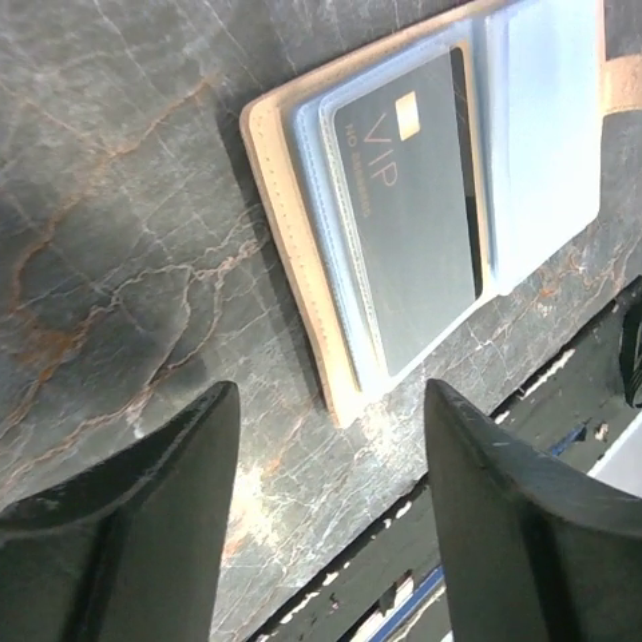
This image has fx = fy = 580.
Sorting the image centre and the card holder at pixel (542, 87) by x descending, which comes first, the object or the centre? the object
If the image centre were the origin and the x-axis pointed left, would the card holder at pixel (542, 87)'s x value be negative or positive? negative
